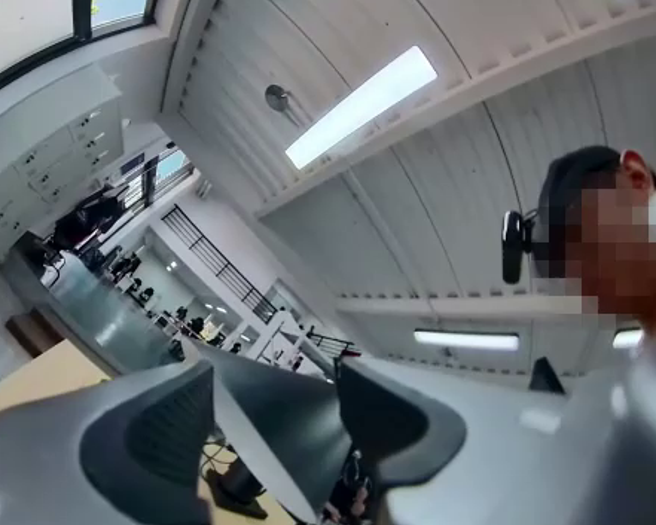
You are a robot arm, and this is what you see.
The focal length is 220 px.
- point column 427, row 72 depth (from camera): 0.9 meters.
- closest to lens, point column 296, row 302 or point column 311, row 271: Point column 311, row 271.
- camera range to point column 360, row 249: 2.6 meters.
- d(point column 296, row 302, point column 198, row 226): 2.8 meters.
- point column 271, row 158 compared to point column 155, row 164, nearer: Point column 271, row 158.
